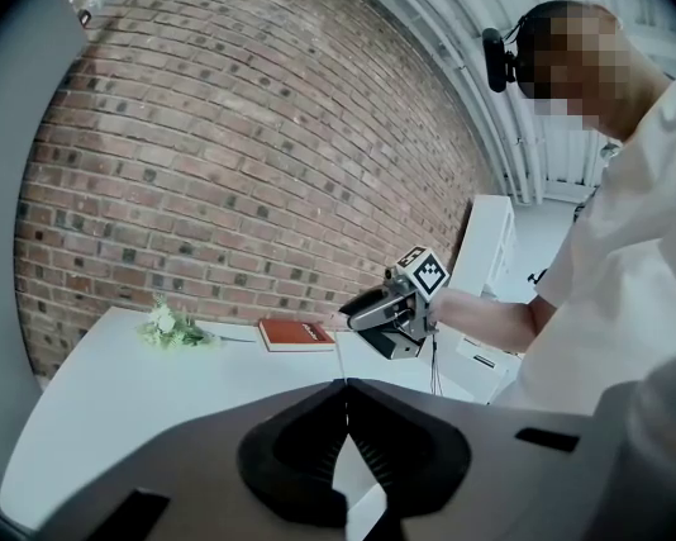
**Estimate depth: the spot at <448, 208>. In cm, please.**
117.5 cm

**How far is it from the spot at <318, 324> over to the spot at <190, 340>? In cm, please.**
49.1 cm

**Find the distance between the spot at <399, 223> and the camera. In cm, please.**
94.4 cm

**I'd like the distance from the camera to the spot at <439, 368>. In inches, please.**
46.1 in

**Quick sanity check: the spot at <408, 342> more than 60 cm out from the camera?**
yes

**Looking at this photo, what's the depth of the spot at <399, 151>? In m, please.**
0.832 m

